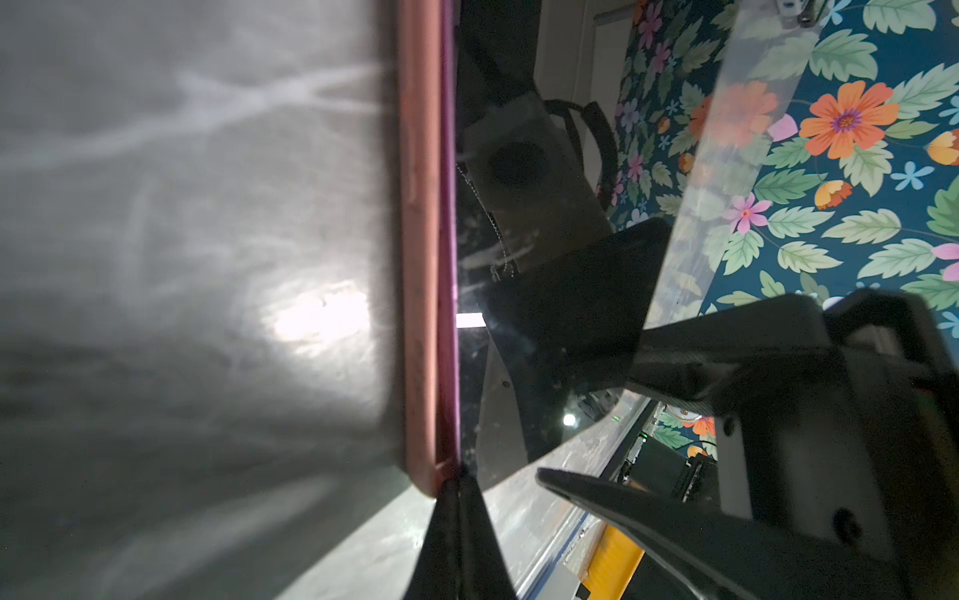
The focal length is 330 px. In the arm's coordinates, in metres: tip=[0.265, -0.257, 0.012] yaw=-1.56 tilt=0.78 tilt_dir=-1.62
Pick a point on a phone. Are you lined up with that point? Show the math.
Phone: at (437, 467)
Spot straight below the gripper: (431, 468)
Gap right in the picture ≈ -0.004 m
Gap up in the picture ≈ 0.013 m
Picture right, in the arm's axes = (cos(yaw), sin(yaw)) = (cos(-1.56), sin(-1.56)) = (0.011, -1.000)
Picture up, in the arm's axes = (-sin(yaw), cos(yaw)) = (1.000, 0.011)
Move = gap right × picture right + gap up × picture up = -0.004 × (0.011, -1.000) + 0.013 × (1.000, 0.011) = (0.013, 0.004) m
New position = tip + move = (0.265, -0.257) + (0.013, 0.004) = (0.278, -0.253) m
Distance to move = √(0.013² + 0.004²) = 0.014 m
Lined up (within 0.02 m)? 0.014 < 0.02, so yes
